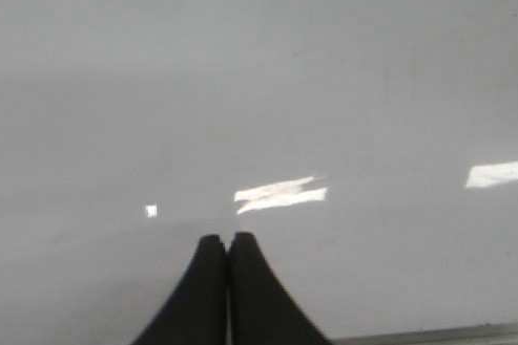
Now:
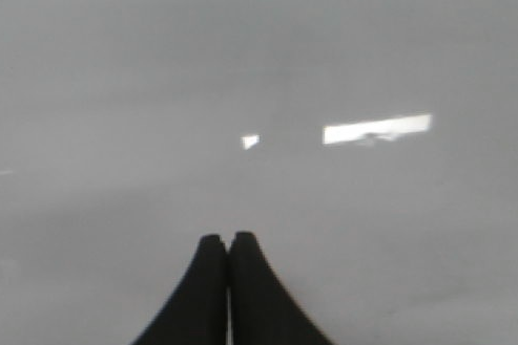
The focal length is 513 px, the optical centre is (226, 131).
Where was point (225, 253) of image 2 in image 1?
on the gripper
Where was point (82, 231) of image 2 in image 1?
out of view
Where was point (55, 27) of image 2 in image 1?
out of view
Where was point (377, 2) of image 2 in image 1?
out of view
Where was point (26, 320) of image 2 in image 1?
out of view
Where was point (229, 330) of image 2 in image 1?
on the gripper
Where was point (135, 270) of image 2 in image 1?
out of view
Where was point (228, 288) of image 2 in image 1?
on the gripper
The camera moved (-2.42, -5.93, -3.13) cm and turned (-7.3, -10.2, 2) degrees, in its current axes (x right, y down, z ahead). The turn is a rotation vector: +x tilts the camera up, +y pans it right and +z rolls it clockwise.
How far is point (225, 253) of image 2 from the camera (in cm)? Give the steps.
Match in image 1: it moves with the camera, so can't triangulate
Depth by eye ≈ 10.2 cm
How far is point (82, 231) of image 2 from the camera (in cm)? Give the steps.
Match in image 1: out of view, so can't triangulate
Depth by eye ≈ 21.4 cm
